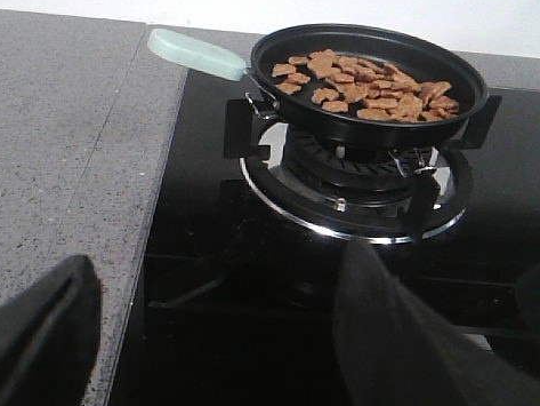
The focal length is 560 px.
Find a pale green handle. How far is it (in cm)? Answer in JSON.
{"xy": [191, 53], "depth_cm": 33.5}
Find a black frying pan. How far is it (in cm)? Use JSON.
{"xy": [425, 60], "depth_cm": 44.8}
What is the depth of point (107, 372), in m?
0.291
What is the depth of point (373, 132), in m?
0.338
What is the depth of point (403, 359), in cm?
9.1
